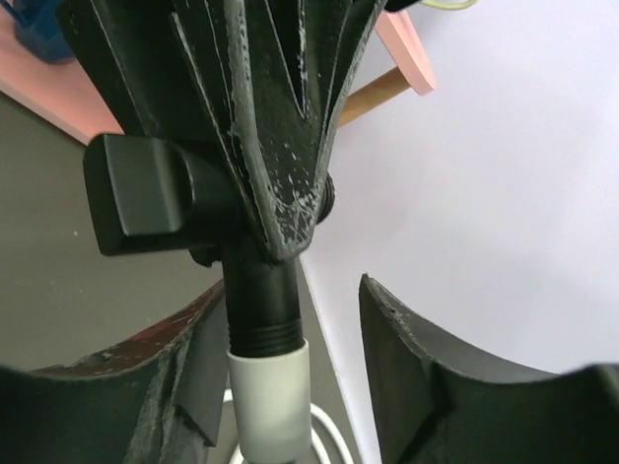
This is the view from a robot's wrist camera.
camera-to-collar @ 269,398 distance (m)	0.10
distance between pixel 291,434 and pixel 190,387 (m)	0.03
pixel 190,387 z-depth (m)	0.10
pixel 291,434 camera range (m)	0.10
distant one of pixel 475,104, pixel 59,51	pixel 475,104
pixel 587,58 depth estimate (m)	0.56
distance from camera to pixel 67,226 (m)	0.40
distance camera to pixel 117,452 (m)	0.06
